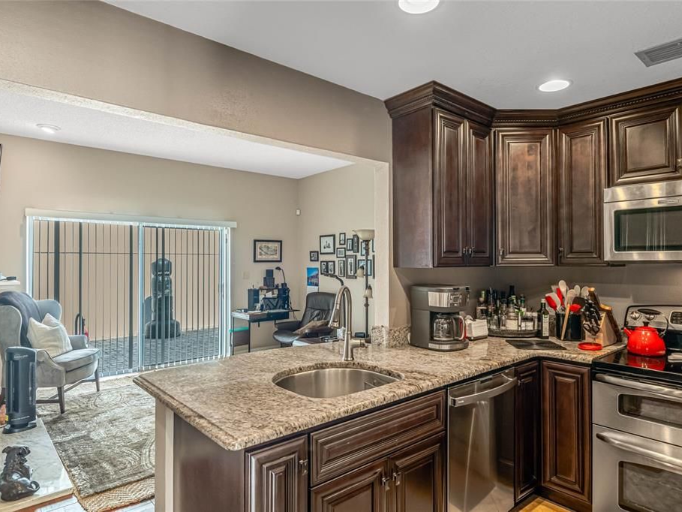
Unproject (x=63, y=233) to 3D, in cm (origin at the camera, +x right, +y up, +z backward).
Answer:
(-331, 26, -515)

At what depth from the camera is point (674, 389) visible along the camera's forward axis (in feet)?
6.61

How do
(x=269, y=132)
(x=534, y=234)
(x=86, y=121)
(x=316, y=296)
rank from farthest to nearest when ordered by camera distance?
(x=316, y=296) → (x=86, y=121) → (x=534, y=234) → (x=269, y=132)

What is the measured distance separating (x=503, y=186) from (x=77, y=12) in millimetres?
2567

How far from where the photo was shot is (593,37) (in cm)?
194

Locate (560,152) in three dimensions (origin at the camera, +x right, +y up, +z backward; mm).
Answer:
(1550, 735, -2917)

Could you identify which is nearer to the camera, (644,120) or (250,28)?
(250,28)

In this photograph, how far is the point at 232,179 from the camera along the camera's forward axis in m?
6.43

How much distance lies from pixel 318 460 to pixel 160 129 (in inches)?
155

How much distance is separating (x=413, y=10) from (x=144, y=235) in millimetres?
4951

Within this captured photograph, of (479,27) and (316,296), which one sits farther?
(316,296)

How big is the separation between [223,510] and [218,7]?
197 cm

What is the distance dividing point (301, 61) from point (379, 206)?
105 centimetres

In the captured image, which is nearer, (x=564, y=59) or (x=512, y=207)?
(x=564, y=59)

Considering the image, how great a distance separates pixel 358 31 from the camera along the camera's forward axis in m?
1.92

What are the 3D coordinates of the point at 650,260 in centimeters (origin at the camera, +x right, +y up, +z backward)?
(187, -2, -247)

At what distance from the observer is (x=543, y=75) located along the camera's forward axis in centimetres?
236

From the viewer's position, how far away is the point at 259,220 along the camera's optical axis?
6729 millimetres

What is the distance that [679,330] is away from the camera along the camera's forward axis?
101 inches

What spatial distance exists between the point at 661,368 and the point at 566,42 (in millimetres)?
1720

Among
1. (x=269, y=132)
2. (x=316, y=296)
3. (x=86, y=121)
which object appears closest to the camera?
(x=269, y=132)

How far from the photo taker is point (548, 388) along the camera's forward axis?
2.49m

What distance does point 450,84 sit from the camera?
2508mm
